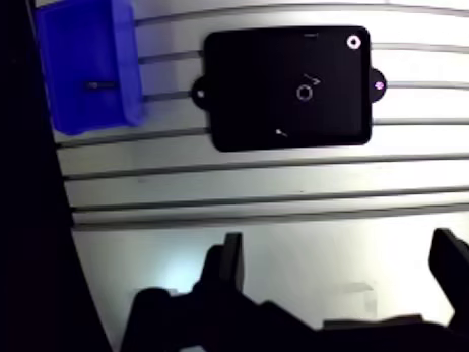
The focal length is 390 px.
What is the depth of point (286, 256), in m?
0.554
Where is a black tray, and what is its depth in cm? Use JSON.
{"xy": [247, 101], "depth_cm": 47.3}
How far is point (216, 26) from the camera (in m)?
0.445
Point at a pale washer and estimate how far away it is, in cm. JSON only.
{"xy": [353, 42], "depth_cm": 44.6}
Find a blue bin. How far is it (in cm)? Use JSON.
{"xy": [75, 42], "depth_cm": 44.1}
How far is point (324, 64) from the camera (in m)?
0.457
